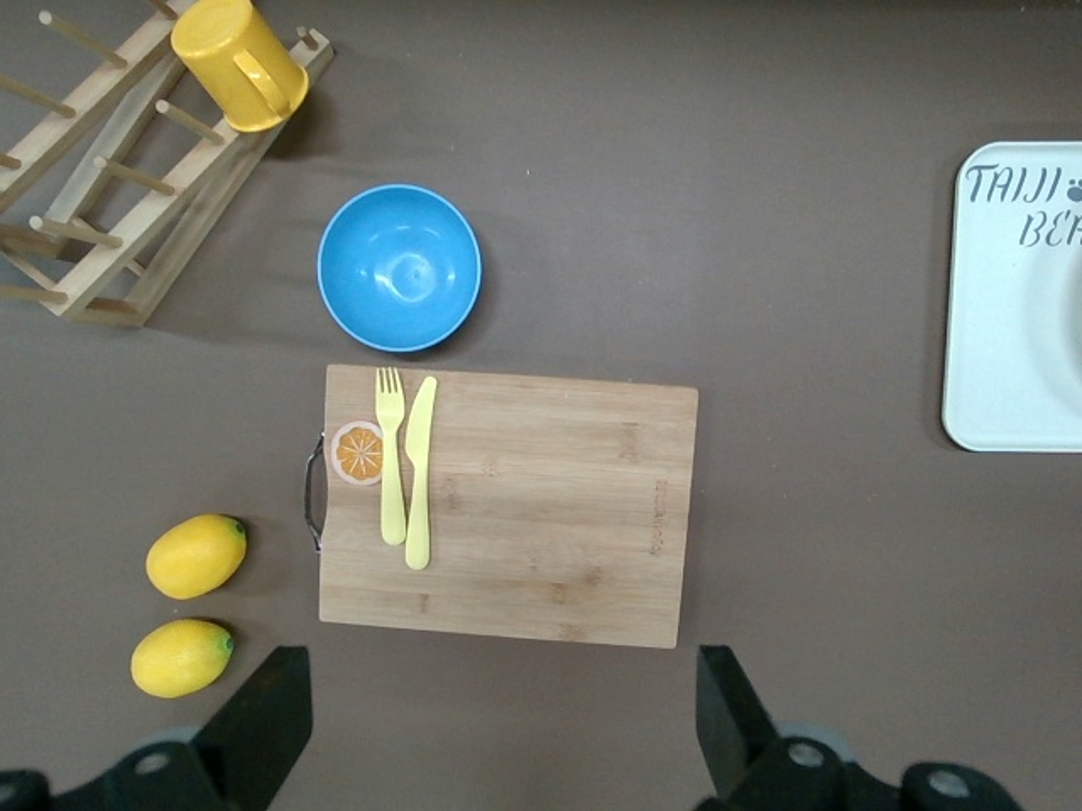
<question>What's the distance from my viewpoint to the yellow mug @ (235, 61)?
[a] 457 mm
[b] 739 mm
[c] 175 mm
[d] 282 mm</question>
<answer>a</answer>
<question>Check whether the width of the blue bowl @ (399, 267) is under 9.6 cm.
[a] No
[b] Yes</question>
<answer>a</answer>
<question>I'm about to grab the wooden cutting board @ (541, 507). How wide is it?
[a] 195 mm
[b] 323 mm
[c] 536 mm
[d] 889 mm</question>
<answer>b</answer>
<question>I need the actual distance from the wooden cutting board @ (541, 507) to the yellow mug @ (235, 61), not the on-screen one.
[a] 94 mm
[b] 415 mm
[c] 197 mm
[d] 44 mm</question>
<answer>b</answer>
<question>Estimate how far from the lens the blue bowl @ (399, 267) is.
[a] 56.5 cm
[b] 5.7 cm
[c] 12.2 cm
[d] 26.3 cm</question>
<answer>a</answer>
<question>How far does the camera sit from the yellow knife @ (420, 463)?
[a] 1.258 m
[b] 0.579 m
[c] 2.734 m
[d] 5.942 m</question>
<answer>b</answer>
